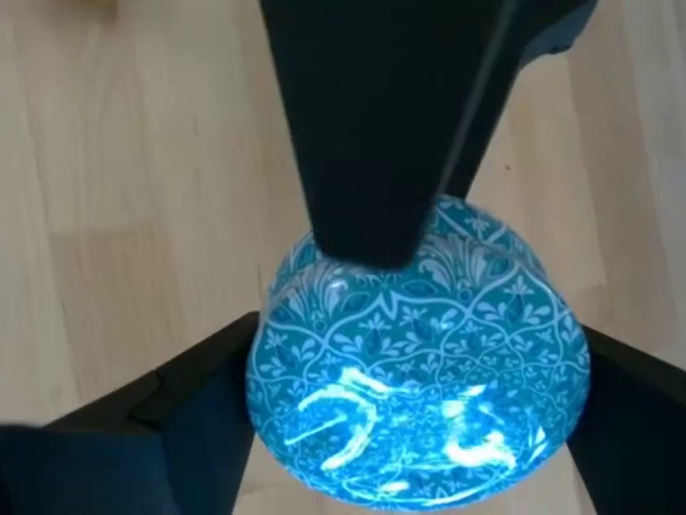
(1) What is the depth value of the blue patterned cup at (413, 364)?
A. 41 mm
B. 71 mm
C. 24 mm
D. 14 mm
Solution: B
(2) depth from camera for the surface at (485, 438)
A. 115 mm
B. 48 mm
C. 75 mm
Solution: C
(3) Straight-line distance, the surface at (485, 438) to the blue patterned cup at (413, 364)? (in millimetres)
Solution: 18 mm
(4) Which of these is closer to the viewer: the surface at (475, 427) or the surface at (612, 120)?
A. the surface at (475, 427)
B. the surface at (612, 120)
Solution: A
(5) Is the surface at (252, 206) or the surface at (316, 454) the nearer one?
A. the surface at (316, 454)
B. the surface at (252, 206)
Solution: A
(6) Where along the depth axis is the surface at (200, 399), counting from the camera?
A. 131 mm
B. 245 mm
C. 70 mm
D. 458 mm
Solution: C
(7) Please estimate how far the surface at (200, 399) lies from the surface at (195, 255).
A. 94 mm
B. 58 mm
C. 249 mm
D. 153 mm
Solution: D
(8) How far does the surface at (195, 255) lie from the point of view of this shot?
A. 215 mm
B. 391 mm
C. 118 mm
Solution: A
